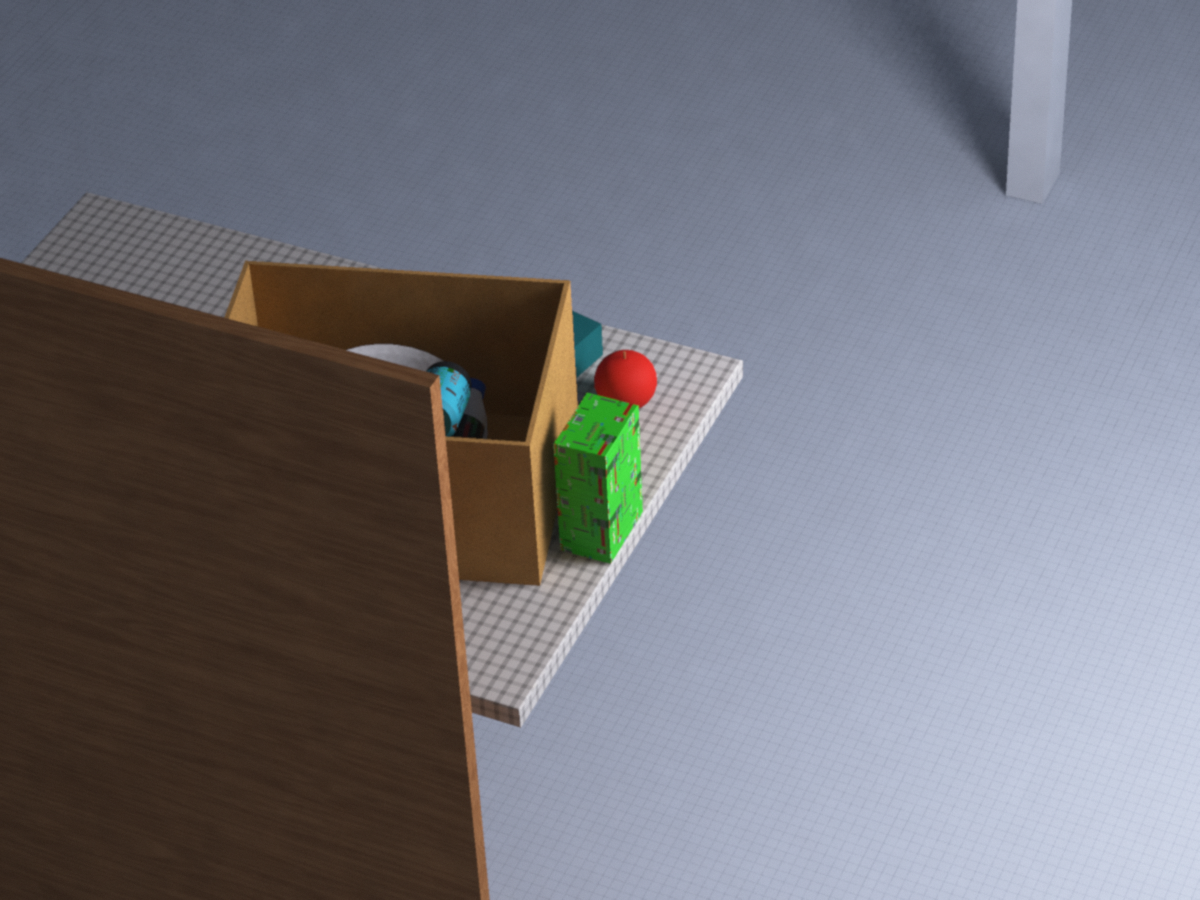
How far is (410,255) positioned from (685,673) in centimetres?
108.8

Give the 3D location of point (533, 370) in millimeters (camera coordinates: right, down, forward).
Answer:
(-82, -98, 3850)

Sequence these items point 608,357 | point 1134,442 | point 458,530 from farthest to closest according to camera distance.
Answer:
point 1134,442 > point 608,357 > point 458,530

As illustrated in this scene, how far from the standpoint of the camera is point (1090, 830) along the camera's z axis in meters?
4.259

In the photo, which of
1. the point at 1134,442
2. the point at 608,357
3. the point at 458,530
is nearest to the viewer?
the point at 458,530

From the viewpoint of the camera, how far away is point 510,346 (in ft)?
12.563

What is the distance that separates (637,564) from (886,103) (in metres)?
1.242

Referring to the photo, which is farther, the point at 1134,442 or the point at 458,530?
the point at 1134,442

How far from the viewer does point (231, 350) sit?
122.92 inches

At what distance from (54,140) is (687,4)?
46.71 inches

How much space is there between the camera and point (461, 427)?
3.698 meters

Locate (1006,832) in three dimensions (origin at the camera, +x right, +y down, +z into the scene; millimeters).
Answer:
(553, 520, 4262)

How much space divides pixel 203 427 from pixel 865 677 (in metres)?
1.538

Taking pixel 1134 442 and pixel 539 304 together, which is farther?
pixel 1134 442

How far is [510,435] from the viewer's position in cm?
387.7

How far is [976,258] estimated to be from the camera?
5199 mm

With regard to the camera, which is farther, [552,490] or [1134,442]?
[1134,442]

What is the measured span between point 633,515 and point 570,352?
219 millimetres

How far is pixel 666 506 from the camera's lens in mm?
4776

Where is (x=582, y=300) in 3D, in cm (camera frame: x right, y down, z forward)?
(-2.9, -24.6, 515.7)

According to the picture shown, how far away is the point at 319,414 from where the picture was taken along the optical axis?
312.7 centimetres

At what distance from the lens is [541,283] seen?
3.756 meters

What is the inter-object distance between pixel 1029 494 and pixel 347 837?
5.131 feet
